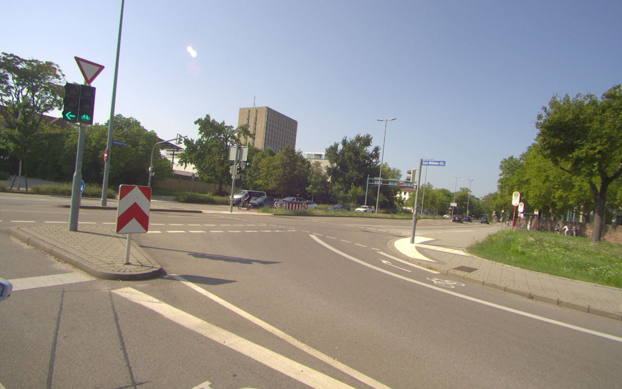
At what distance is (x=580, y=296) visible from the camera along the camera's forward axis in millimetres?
7493

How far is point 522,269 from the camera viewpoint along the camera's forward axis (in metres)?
10.0

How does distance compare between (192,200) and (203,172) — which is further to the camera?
(203,172)

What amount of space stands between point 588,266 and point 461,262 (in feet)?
13.2

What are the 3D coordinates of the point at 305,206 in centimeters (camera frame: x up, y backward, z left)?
(-31, -2764, 62)

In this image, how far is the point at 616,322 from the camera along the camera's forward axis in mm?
6138

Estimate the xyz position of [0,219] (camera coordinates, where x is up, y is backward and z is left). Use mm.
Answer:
(-429, -8515, 8308)

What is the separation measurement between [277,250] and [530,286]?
21.6ft

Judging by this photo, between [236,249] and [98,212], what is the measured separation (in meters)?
9.16

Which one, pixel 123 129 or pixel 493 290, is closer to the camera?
pixel 493 290

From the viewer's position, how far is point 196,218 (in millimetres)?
15095

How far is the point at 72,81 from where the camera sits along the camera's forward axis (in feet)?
22.5

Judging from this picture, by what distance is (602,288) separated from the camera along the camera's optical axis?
8499 millimetres

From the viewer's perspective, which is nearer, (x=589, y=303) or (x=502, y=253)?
(x=589, y=303)

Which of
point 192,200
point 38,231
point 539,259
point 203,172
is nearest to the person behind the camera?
point 38,231

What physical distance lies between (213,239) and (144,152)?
30452 millimetres

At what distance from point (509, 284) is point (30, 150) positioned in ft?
104

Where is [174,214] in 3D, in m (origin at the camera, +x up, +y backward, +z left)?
(-0.56, -16.27, 7.00)

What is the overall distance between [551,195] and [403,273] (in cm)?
4996

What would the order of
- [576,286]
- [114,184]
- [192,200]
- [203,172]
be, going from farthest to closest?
1. [203,172]
2. [114,184]
3. [192,200]
4. [576,286]

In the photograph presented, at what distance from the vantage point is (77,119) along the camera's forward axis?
23.0 ft

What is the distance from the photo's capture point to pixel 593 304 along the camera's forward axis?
6882 mm

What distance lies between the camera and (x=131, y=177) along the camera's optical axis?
43705 millimetres
